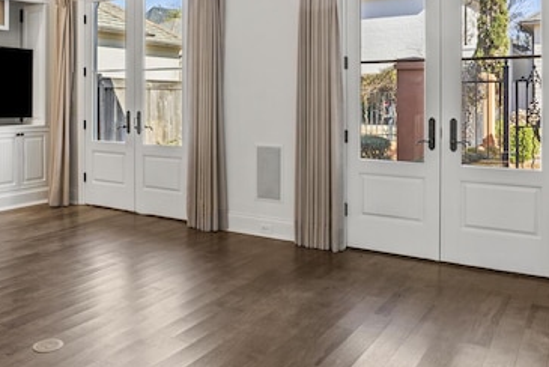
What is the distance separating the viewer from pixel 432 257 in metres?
4.72

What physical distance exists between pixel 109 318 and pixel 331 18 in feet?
9.81

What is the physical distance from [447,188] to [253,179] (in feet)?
5.87

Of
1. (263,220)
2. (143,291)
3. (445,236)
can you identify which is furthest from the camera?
(263,220)

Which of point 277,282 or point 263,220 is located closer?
point 277,282

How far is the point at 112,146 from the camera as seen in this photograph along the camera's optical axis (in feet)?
21.1

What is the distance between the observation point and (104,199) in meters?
6.59

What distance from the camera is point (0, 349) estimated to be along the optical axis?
2879 mm

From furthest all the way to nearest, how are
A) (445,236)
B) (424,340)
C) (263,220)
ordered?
(263,220)
(445,236)
(424,340)

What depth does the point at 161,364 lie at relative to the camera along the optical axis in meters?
2.78

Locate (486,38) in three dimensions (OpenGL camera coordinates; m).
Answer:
(1.58, 1.09, -4.34)

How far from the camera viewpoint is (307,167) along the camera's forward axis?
504cm

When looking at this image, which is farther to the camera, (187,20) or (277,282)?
(187,20)

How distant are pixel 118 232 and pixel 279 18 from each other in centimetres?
253

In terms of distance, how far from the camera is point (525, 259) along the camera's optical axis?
14.4 feet

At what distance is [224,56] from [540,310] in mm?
3420

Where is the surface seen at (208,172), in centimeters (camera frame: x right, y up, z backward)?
(-65, 11, -556)

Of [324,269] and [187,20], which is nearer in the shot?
[324,269]

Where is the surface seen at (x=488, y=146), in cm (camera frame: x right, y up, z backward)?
(159, 29, -443)

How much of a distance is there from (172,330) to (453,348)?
147cm

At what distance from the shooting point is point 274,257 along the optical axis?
4.75m

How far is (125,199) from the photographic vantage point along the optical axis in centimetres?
641

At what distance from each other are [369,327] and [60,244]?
9.59 feet
